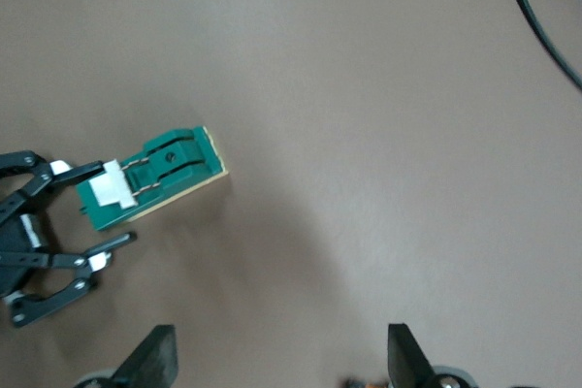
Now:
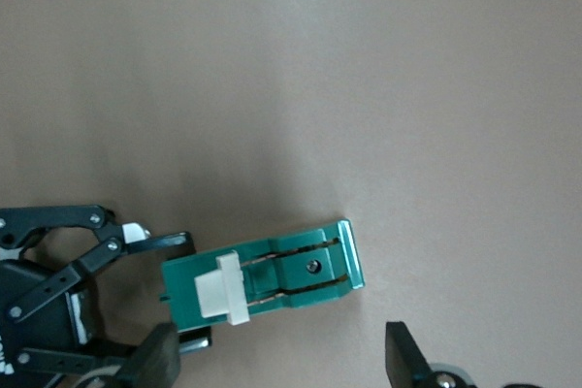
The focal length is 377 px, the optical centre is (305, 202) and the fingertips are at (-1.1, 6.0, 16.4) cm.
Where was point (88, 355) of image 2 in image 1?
[42, 253]
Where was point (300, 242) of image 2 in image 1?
[158, 142]
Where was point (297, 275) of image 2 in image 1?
[161, 166]
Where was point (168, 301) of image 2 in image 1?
[85, 210]
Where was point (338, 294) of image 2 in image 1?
[192, 171]
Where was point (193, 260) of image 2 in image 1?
[96, 175]
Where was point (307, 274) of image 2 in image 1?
[167, 163]
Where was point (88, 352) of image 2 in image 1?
[41, 252]
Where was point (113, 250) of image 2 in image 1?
[46, 180]
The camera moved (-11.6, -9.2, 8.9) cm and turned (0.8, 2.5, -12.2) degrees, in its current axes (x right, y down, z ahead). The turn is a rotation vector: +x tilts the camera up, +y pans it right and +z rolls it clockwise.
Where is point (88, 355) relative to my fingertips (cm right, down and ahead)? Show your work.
In image 1: (42, 253)
Lens distortion: small
Corrected for the turn = (42, 253) rotated by (-0.8, -2.5, 12.2) degrees = (11, 200)
Disparity in y = 200 - 355 = -155 px
Pixels from centre = 200 - 202 = -2 px
Depth = (focal length * move down - pixels from centre * move ahead) / disparity = (377 * (-9.2) - (-2) * 8.9) / (-155) = (-3468.4 - (-17.8)) / (-155) = -3450.6 / (-155) = 22.3 cm
Right of the camera: about -13.0 cm
Down from the camera: about 9.2 cm
Offset = (right, down, depth) - fingertips = (-13.0, 9.2, 22.3) - (-1.1, 6.0, 16.4) = (-11.9, 3.2, 5.9) cm
Between the fingers? no
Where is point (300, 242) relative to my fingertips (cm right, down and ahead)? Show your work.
In image 1: (158, 142)
Lens distortion: small
Corrected for the turn = (158, 142) rotated by (-0.8, -2.5, 12.2) degrees = (155, 114)
Disparity in x = 155 - 300 = -145 px
Pixels from centre = 155 - 305 = -150 px
Depth = (focal length * move right - pixels from centre * move ahead) / disparity = (377 * (-11.6) - (-150) * 8.9) / (-145) = (-4373.2 - (-1335)) / (-145) = -3038.2 / (-145) = 21.0 cm
Right of the camera = (x - centre x) * depth / focal length = (300 - 305) * 21.0 / 377 = -0.3 cm
Down from the camera = (y - centre y) * depth / focal length = (242 - 202) * 21.0 / 377 = 2.2 cm
Offset = (right, down, depth) - fingertips = (-0.3, 2.2, 21.0) - (-1.1, 6.0, 16.4) = (0.8, -3.8, 4.6) cm
Between the fingers? no
